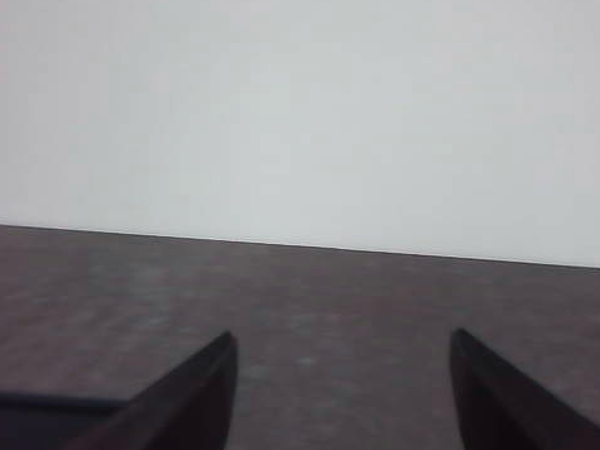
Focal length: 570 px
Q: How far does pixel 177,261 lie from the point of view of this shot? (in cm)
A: 69.9 cm
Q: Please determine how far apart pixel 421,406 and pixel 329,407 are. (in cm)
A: 7.2 cm
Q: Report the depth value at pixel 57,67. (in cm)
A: 73.6 cm
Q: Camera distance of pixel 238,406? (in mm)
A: 435 mm
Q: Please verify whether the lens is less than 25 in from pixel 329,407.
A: yes
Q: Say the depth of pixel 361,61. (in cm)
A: 67.8 cm
